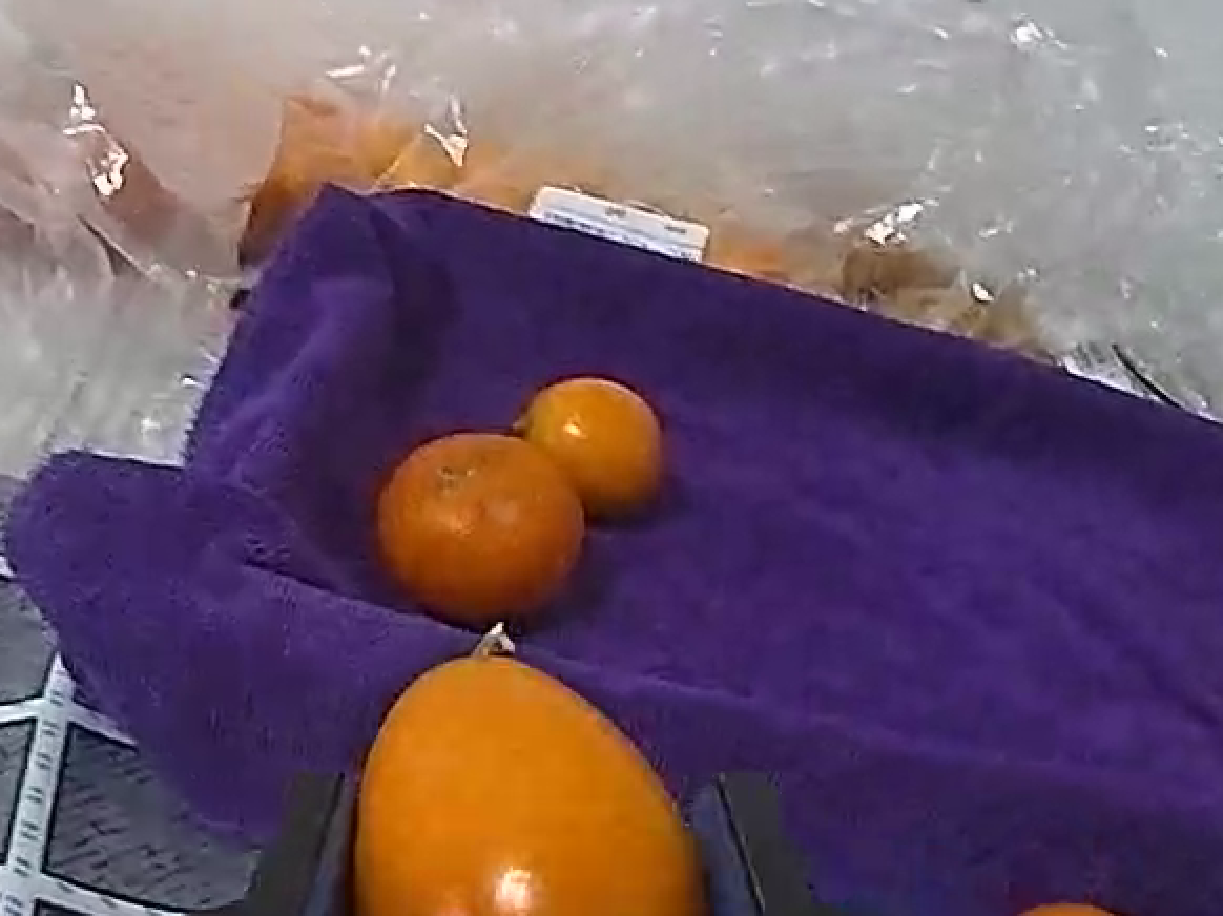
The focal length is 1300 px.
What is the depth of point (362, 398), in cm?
28.4
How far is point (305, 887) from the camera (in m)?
0.10
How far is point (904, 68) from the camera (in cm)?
45.0
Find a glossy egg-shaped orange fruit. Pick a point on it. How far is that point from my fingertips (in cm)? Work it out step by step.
Where the fingertips would meet: at (525, 816), depth ≈ 13.1 cm
Glossy egg-shaped orange fruit: at (524, 881), depth ≈ 9.9 cm
Ahead = object depth − fingertip depth = 9.9 − 13.1 = -3.2 cm
Right of the fingertips ≈ 0.0 cm
Down from the fingertips ≈ -0.3 cm
Distance = √(ahead² + right² + down²) = √((-3.2)² + 0.0² + (-0.3)²) = 3.2 cm
